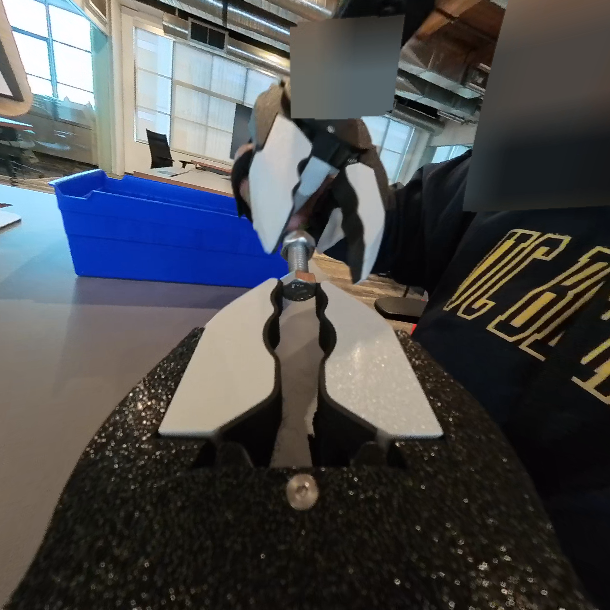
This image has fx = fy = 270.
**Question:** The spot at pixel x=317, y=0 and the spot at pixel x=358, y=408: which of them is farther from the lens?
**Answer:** My answer is the spot at pixel x=317, y=0.

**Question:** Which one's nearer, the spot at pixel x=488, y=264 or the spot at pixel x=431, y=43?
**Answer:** That would be the spot at pixel x=488, y=264.

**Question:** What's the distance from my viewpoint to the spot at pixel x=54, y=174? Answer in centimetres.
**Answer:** It's about 400 centimeters away.

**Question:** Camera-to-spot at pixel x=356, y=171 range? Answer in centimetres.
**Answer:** 18 centimeters.

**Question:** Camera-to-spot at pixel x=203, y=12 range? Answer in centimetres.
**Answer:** 383 centimeters, roughly.

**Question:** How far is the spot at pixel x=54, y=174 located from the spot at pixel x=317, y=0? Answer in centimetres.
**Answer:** Approximately 435 centimeters.

